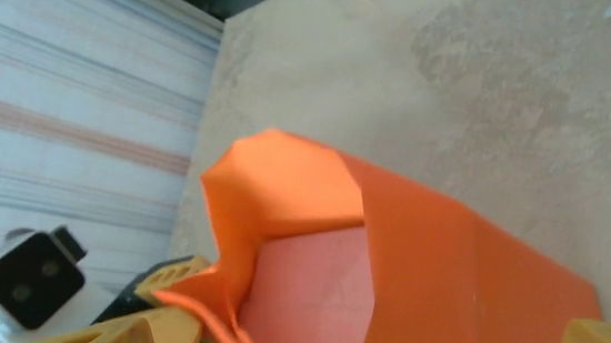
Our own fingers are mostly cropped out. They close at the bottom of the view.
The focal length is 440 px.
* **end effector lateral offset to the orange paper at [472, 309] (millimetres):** 42 to the right
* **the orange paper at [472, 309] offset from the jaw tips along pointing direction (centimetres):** 5.3
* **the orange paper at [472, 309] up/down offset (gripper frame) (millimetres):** 41 down
